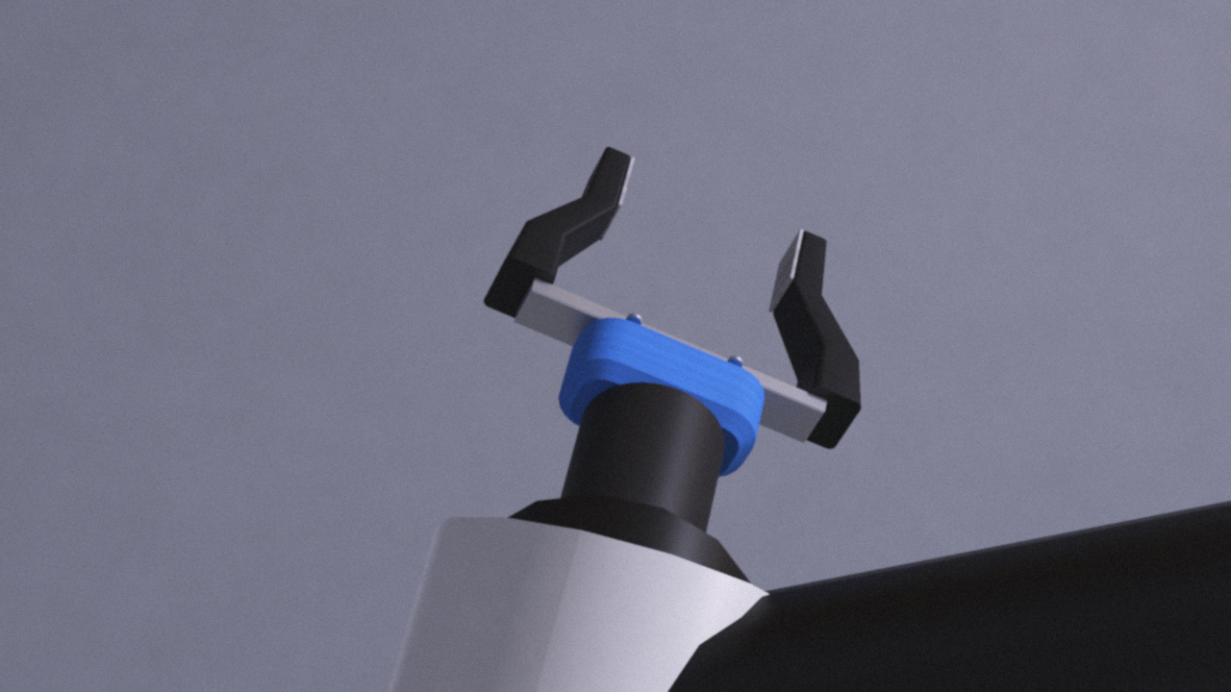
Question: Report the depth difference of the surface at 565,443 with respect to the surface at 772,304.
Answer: 1.17 m

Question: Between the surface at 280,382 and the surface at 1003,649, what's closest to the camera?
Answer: the surface at 1003,649

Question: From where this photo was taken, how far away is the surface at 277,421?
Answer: 2.20 m

